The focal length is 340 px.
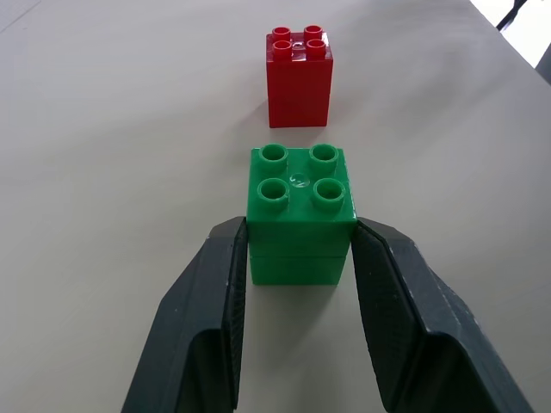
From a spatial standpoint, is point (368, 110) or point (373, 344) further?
point (368, 110)

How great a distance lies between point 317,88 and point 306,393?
13.8 cm

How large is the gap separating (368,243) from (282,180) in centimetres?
2.9

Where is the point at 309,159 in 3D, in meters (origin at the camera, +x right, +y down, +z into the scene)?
(0.010, -0.015, 0.104)

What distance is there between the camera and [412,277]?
6.6 centimetres

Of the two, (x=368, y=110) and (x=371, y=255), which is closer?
(x=371, y=255)

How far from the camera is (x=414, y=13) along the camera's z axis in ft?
0.88

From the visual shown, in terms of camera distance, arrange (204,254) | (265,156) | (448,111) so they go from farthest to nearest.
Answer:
(448,111) > (265,156) > (204,254)

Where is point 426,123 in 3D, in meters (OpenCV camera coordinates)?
(0.080, -0.045, 0.179)

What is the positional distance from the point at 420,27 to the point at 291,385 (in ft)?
0.87

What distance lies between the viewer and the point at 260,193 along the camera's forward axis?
0.09 meters

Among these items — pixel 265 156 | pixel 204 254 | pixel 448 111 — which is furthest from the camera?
pixel 448 111

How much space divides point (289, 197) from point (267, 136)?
9.4cm

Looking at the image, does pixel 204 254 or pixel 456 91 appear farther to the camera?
pixel 456 91

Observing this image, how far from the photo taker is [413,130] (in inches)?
6.94

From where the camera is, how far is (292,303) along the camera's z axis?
109 millimetres

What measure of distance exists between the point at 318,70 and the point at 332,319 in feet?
0.39

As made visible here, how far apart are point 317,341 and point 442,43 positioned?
0.23 m

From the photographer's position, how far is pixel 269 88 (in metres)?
0.17

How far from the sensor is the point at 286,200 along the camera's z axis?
0.09 meters

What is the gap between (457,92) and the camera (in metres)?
0.20

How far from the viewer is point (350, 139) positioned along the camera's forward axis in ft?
0.58

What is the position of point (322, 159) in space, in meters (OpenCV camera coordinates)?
(0.015, -0.016, 0.110)
